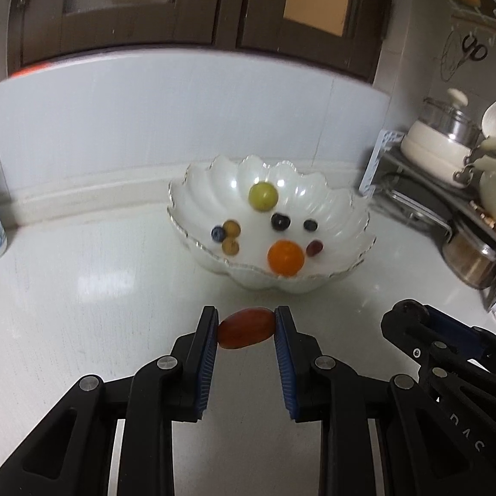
**distance from camera to the white scalloped bowl? [mm] Use a full sentence.**
The camera is separated from the white scalloped bowl by 417 mm.

**How far does the small red oblong tomato at (252, 325) sit from the white scalloped bowl at (211, 195)? [mm] Use a full sentence.**
From the white scalloped bowl at (211, 195) to the small red oblong tomato at (252, 325) it is 327 mm.

**Looking at the yellow-green fruit at (264, 195), how wide is it? [mm] Use a full sentence.**
To grasp the yellow-green fruit at (264, 195), the gripper must open about 47 mm.

**Looking at this photo, what's the depth of the yellow-green fruit at (264, 195)? [mm] Use a full sentence.**
From the viewpoint of this photo, the yellow-green fruit at (264, 195) is 410 mm away.

